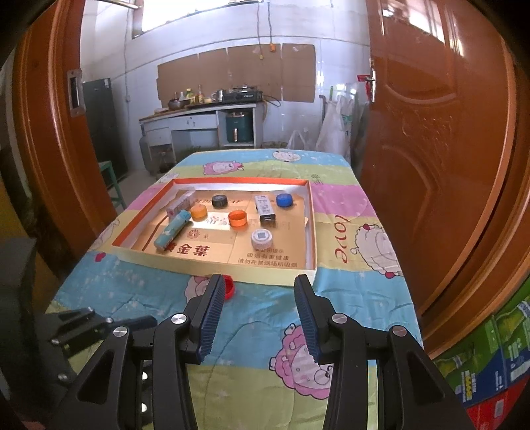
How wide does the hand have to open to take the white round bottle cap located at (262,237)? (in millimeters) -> around 29mm
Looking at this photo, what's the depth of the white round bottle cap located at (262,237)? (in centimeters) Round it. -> around 28cm
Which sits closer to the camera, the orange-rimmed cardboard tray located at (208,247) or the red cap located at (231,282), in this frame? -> the red cap
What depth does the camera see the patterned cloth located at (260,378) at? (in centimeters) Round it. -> around 15cm
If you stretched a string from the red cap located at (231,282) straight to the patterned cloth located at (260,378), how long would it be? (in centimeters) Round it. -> around 11cm
